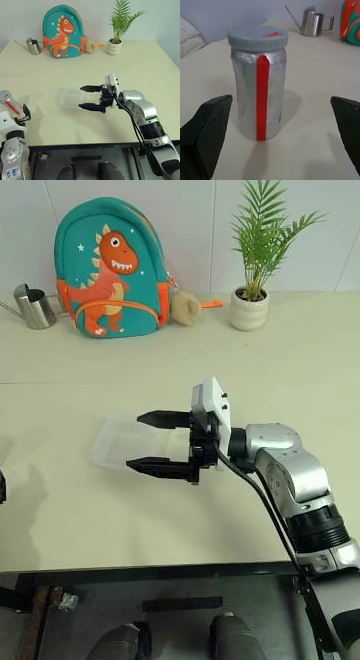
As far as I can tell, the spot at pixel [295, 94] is 25.4 centimetres from the camera.
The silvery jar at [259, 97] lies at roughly 14.0 centimetres from the camera.
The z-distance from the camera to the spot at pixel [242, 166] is 14.6 centimetres.
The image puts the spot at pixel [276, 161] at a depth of 15.1 centimetres.
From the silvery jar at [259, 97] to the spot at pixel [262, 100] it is 0.5 centimetres.
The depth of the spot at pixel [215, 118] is 7.5 centimetres.
